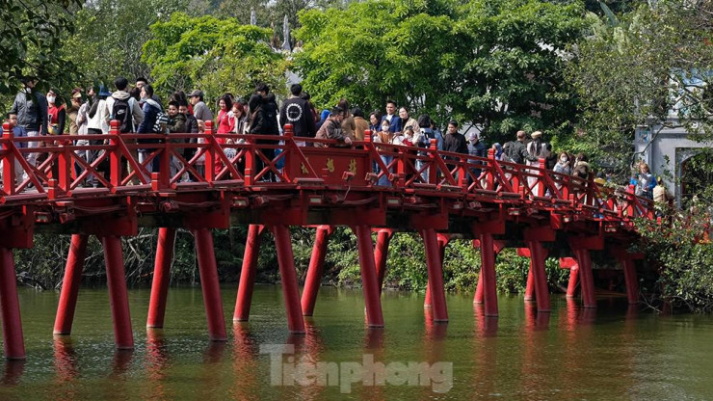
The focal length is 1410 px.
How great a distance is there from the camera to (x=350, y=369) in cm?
2442

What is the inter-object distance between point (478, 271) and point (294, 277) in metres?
18.2

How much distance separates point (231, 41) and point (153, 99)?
89.6 ft

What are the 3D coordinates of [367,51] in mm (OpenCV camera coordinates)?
(385, -5170, 48812)

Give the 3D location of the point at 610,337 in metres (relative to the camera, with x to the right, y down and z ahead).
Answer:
(5.59, 3.02, 30.95)

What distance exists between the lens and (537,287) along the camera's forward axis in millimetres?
36375

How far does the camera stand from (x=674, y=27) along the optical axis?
115 ft

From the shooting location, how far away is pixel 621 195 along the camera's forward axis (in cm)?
3803

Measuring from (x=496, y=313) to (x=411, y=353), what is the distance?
27.8 ft

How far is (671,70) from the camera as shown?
36.8 meters

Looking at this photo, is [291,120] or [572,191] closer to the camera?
[291,120]

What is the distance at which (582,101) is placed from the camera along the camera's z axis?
43312 millimetres

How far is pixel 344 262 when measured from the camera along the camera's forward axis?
48.9 meters

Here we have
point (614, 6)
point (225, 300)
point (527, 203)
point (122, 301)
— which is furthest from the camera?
point (614, 6)

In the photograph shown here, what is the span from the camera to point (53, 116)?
28578mm

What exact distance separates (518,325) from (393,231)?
4.47 m

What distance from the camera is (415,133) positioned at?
32.5m

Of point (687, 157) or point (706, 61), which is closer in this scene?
point (706, 61)

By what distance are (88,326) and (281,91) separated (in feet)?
71.4

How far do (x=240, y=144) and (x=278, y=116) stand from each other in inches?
154

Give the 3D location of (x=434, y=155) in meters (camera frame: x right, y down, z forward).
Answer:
(1.72, -0.99, 31.08)

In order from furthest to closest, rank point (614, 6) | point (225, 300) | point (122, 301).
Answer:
point (614, 6)
point (225, 300)
point (122, 301)
